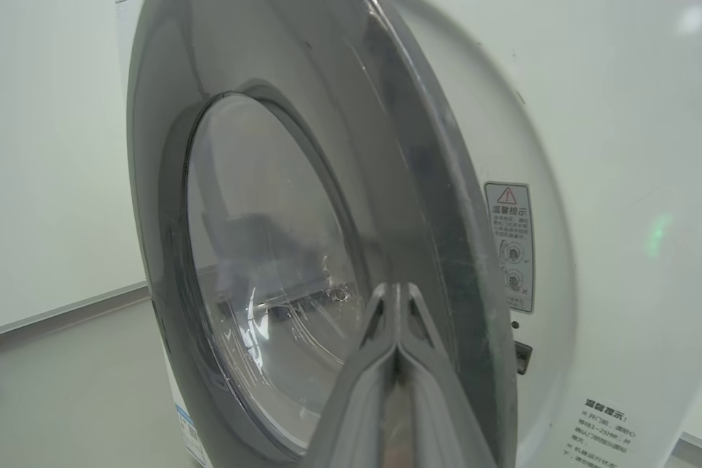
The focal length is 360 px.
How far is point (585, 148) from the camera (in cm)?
15.4
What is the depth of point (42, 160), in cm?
71.8
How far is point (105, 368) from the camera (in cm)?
78.0
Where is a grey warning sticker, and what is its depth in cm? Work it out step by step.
Pixel: (507, 195)
Edge pixels: (505, 183), (524, 311)
Size in pixels = √((524 - 505)² + (311 - 183)²) = 129 px
Real size ≈ 6.9 cm
Depth = focal length · real size / size in pixels = 360 · 6.9 / 129 = 19.3 cm
